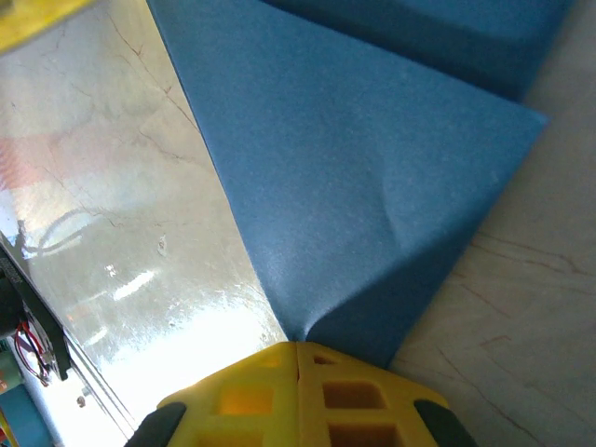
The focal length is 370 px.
I'm wondering how far the point at (464,375) is from the paper at (363,177). Give it in meters. A rough figure will do. Leave out the unit.
0.04
I'm wondering how far the point at (114,19) is from the point at (307,89). Give it in meters. A rough figure will do. Leave out the unit.
0.07
I'm wondering how far the point at (280,252) is from the point at (300,138). Give it in meters. A rough figure will do. Leave out the unit.
0.03
I'm wondering how far the point at (504,283) is from the point at (207,209). Give it in meters. A rough figure will do. Leave out the unit.
0.07
From where this photo was taken, how far away is the paper at (363,177) in meters? A rough figure will do. Leave out the unit.
0.06
For this image, determine the depth of the point at (300,138). Give it in meters. A rough figure will do. Leave out the unit.
0.07
